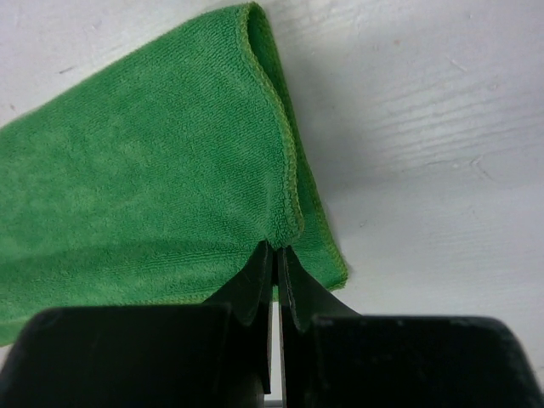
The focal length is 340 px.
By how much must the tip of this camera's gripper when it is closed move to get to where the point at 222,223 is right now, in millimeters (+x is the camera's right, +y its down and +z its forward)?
(-32, -10, 50)

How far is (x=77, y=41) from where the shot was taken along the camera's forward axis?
169mm

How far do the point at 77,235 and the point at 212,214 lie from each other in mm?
122

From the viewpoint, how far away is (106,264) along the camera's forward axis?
9.77 inches

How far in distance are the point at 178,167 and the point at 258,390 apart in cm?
15.3

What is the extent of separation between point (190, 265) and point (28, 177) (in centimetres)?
13.3

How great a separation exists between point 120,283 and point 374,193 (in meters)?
0.19

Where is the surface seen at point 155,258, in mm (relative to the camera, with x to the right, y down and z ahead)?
(-85, 34, 229)

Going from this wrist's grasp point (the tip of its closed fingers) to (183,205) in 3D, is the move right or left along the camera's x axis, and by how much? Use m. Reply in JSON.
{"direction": "left", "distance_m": 0.058}

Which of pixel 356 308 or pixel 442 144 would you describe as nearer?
pixel 442 144

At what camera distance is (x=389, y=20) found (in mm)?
138

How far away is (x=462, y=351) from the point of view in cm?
3.1

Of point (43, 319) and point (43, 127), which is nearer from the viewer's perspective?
point (43, 319)

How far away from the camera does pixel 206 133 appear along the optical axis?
18.1 centimetres

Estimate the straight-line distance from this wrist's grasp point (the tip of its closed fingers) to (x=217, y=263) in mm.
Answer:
74

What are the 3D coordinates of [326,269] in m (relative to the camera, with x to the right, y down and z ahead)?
(0.029, 0.035, 0.199)

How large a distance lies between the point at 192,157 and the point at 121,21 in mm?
74

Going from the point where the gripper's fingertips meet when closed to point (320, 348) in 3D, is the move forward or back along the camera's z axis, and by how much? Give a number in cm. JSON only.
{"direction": "back", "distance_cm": 11.7}

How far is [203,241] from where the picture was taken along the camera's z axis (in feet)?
0.69

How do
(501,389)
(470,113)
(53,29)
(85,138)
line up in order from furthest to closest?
(85,138) → (53,29) → (470,113) → (501,389)

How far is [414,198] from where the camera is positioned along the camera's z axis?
17.1cm

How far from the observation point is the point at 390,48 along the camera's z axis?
0.469 ft

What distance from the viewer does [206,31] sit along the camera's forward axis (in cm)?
15.1

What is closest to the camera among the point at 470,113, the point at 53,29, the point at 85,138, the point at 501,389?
the point at 501,389

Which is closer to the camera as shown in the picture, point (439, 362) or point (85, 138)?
point (439, 362)

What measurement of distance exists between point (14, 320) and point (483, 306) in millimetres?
377

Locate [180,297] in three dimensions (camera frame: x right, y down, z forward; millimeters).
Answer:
(-68, 61, 233)
